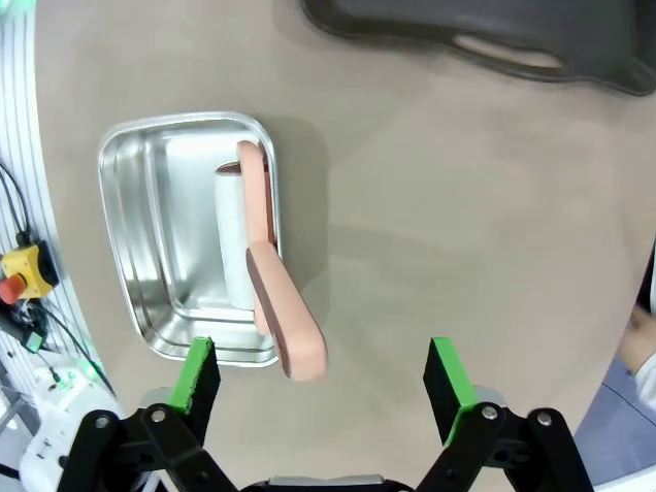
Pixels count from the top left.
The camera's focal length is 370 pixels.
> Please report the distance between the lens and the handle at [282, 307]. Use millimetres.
156 mm.
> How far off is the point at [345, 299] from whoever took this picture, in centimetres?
31.0 cm.
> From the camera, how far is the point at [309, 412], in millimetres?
366 mm.
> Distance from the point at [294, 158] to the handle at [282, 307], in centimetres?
14.3 cm.
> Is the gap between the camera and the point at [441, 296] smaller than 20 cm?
Nope.
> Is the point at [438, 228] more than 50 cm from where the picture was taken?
Nope.
